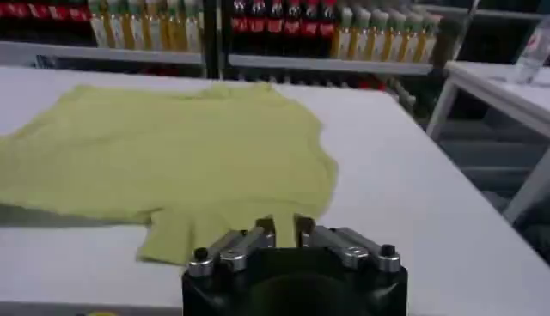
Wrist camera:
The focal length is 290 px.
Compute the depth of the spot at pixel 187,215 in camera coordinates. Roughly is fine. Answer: 34 centimeters
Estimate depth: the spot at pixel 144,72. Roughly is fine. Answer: 130 centimeters
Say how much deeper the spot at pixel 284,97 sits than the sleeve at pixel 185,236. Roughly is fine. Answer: 36 centimeters
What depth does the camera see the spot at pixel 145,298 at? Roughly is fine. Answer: 26 centimeters
